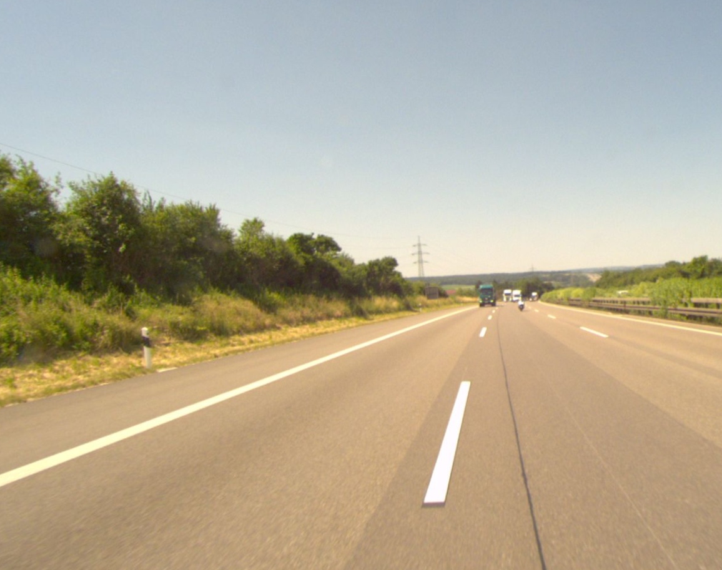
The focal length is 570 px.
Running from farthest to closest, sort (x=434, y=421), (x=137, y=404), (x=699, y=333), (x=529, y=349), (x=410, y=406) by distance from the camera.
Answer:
(x=699, y=333) → (x=529, y=349) → (x=137, y=404) → (x=410, y=406) → (x=434, y=421)

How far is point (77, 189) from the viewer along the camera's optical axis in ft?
83.5

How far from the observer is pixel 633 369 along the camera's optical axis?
10.9 metres

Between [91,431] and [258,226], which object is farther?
[258,226]

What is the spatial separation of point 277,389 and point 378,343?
10.3m

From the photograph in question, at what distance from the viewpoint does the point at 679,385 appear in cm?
877

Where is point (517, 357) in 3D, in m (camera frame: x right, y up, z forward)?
(4.14, -1.88, 14.17)

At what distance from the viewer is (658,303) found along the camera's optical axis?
27.5m

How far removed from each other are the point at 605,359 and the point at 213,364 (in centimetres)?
1085

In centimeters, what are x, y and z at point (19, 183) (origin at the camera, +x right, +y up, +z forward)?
(-1121, 345, 2330)

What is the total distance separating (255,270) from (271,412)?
29647 millimetres

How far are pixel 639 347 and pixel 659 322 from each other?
11680mm

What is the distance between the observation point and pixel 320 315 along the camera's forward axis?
128 ft

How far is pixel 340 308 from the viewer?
44.5m

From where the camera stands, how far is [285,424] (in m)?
8.26

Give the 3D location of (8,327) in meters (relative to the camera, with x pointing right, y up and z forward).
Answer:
(-8.28, -1.10, 16.64)

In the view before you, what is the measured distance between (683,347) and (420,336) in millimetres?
11734

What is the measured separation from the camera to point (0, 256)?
2082cm

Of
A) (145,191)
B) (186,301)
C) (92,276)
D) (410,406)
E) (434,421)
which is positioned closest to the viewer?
(434,421)

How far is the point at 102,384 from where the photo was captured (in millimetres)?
13793

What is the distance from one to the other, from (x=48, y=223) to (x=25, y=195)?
122 cm

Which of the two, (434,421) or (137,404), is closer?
(434,421)

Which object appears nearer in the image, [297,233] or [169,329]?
[169,329]
